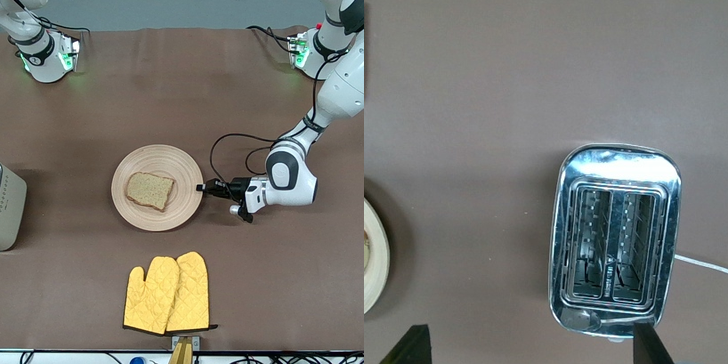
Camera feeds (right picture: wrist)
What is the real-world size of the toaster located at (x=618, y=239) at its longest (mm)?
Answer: 243
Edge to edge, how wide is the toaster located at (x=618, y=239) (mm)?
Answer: 153
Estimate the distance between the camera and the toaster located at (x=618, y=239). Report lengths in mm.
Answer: 426
